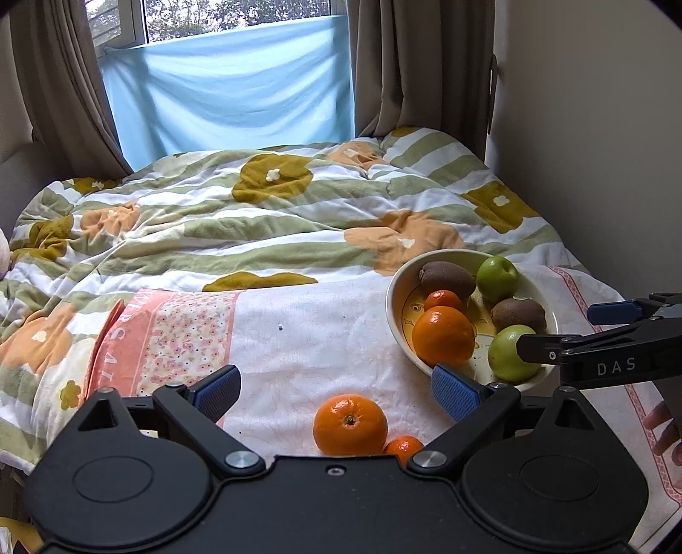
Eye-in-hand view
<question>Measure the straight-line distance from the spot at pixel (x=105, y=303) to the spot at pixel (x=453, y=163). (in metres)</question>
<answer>about 1.137m</answer>
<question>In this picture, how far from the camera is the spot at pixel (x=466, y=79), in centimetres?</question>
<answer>about 106.0cm</answer>
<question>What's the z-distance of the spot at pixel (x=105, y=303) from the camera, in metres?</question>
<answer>about 0.655m</answer>
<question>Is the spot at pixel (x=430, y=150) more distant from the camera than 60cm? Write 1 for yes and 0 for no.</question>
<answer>1</answer>
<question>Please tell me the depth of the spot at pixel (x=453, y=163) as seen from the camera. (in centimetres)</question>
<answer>about 96.9cm</answer>
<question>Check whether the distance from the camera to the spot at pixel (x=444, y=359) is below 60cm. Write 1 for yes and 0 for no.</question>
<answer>1</answer>
